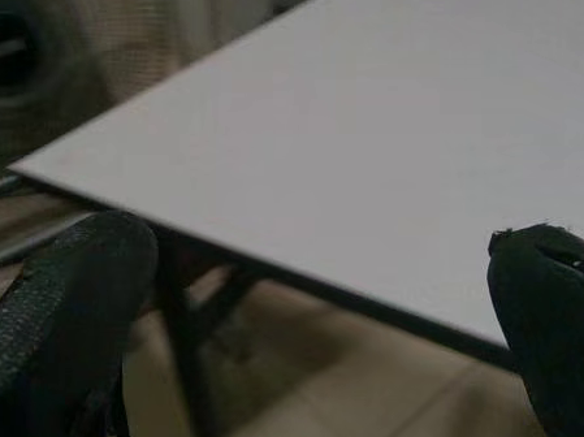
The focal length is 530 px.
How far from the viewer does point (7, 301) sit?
66 mm

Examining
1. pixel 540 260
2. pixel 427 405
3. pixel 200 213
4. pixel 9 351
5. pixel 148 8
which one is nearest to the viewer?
pixel 9 351

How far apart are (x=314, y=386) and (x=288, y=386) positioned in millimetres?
45

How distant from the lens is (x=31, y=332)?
0.200 feet

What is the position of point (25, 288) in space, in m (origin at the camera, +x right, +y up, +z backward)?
(-0.034, -0.009, -0.068)

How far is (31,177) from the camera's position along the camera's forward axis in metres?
0.360

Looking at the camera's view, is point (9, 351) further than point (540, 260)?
No

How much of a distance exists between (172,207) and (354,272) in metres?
0.119

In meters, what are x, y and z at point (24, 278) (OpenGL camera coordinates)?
(-0.036, -0.008, -0.070)

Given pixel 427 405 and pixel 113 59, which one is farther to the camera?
pixel 427 405

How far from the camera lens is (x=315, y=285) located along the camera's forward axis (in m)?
0.246

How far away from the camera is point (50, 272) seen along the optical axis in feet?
0.231

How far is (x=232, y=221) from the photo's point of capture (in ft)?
0.935

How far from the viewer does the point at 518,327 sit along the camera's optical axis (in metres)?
0.091

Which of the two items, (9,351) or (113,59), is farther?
(113,59)

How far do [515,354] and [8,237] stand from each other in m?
0.775

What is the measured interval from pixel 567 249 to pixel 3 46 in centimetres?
66.4

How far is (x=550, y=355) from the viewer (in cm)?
8.1

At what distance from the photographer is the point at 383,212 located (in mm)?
273

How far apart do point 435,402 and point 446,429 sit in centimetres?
4.6

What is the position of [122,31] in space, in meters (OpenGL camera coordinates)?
(-0.218, 0.240, -0.668)

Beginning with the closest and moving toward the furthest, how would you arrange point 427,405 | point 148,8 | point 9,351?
point 9,351 → point 148,8 → point 427,405

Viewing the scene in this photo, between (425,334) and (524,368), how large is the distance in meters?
0.133
